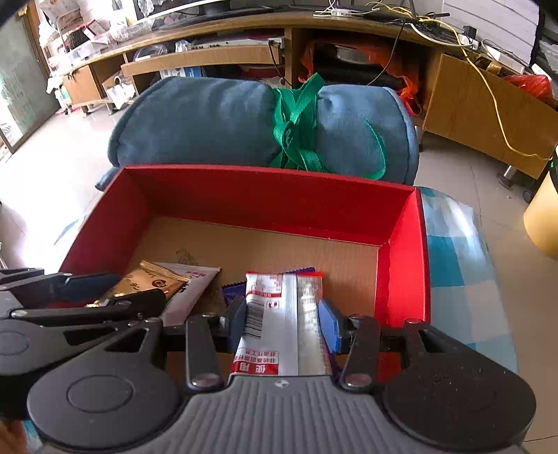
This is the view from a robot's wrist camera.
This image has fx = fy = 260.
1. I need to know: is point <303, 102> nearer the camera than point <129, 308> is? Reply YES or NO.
NO.
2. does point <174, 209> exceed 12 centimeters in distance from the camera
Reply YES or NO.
YES.
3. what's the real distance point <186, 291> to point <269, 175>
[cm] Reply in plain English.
The distance of point <186, 291> from point <269, 175> is about 10.9 centimeters.
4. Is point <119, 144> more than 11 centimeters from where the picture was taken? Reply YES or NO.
YES.
